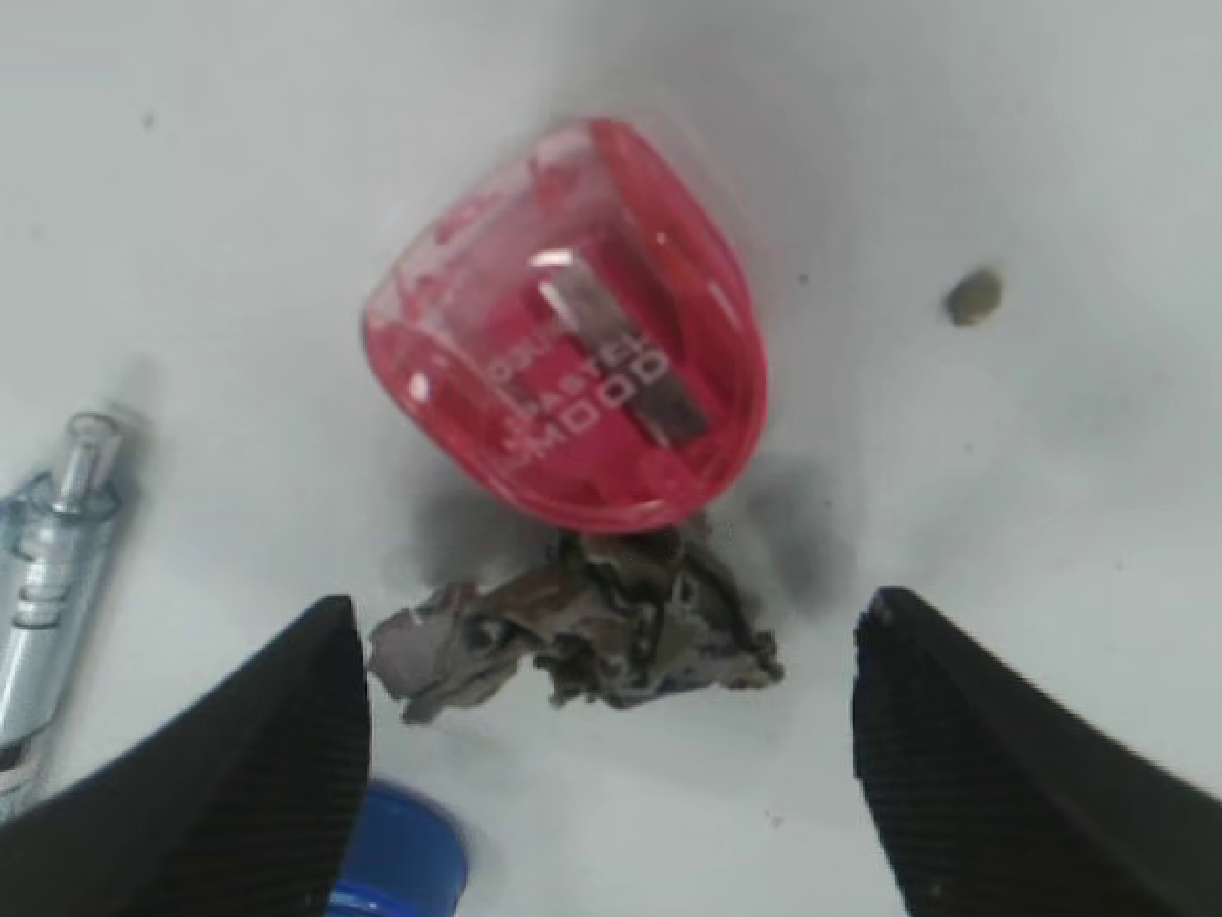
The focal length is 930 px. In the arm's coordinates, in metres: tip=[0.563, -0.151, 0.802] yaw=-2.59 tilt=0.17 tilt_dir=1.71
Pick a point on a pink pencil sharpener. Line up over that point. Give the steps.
Pink pencil sharpener: pixel (562, 329)
Spot straight below the gripper: (605, 618)
Gap right in the picture ≈ -0.004 m
Gap up in the picture ≈ 0.043 m
Picture right, in the arm's axes = (cos(yaw), sin(yaw)) = (cos(-2.59), sin(-2.59)) = (-0.852, -0.524)
Picture up, in the arm's axes = (-sin(yaw), cos(yaw)) = (0.524, -0.852)
Move = gap right × picture right + gap up × picture up = -0.004 × (-0.852, -0.524) + 0.043 × (0.524, -0.852) = (0.026, -0.035) m
Goal = tip + move = (0.563, -0.151) + (0.026, -0.035) = (0.589, -0.186) m
Length of the move = √(0.026² + (-0.035)²) = 0.044 m
Lined up to begin with (within 0.02 m)? 0.044 ≥ 0.02, so no
